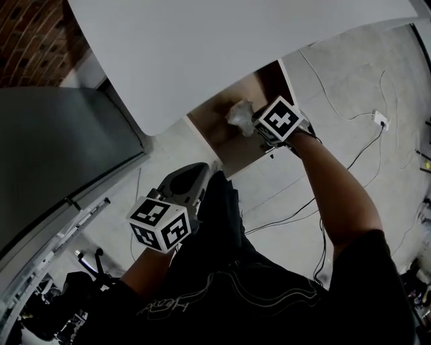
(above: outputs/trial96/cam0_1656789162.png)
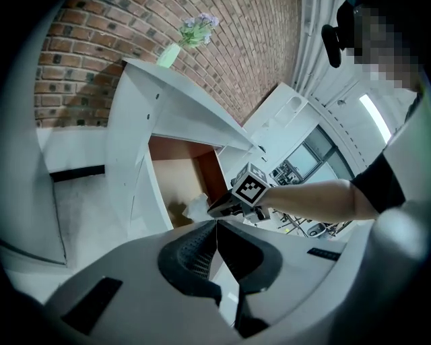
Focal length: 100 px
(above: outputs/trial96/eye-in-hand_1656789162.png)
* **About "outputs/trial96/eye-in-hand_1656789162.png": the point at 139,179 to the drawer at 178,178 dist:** 17.7 cm
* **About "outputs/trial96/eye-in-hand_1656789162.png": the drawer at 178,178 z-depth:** 35.9 cm
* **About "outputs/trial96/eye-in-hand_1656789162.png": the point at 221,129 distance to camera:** 28.5 cm
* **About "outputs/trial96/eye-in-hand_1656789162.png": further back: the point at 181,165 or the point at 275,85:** the point at 275,85
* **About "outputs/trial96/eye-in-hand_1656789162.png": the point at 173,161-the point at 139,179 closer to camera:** the point at 139,179
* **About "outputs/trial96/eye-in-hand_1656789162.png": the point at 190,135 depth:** 22.4 cm
